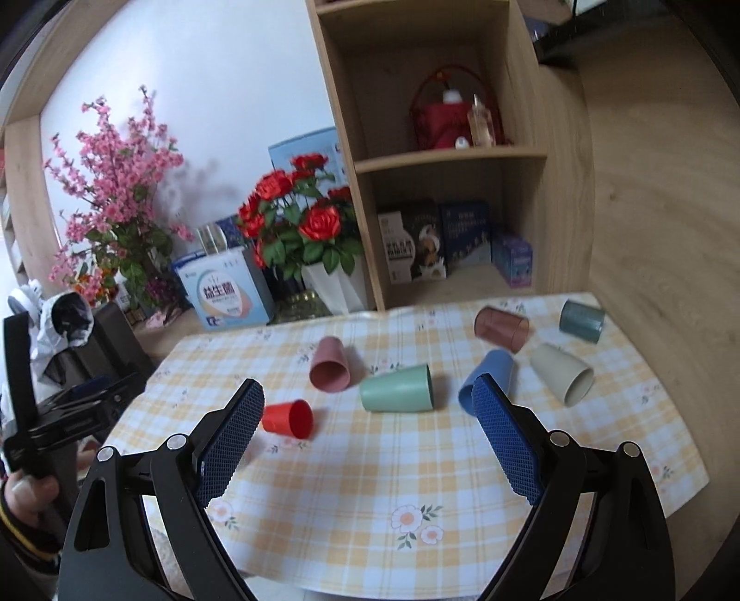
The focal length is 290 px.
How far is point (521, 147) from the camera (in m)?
0.449
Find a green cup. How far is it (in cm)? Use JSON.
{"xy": [404, 391], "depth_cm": 39.3}
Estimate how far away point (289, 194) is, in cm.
50.2
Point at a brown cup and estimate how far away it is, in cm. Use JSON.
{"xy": [502, 328], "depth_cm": 46.9}
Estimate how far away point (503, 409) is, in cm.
8.5
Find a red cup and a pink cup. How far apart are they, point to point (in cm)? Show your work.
Red cup: pixel (286, 418), depth ≈ 38.5 cm
Pink cup: pixel (327, 353), depth ≈ 48.9 cm
Difference across the image ≈ 9.6 cm
Depth difference = 48.9 − 38.5 = 10.4 cm
Total distance = √(difference across the image² + depth difference²) = √(9.6² + 10.4²) = 14.2 cm
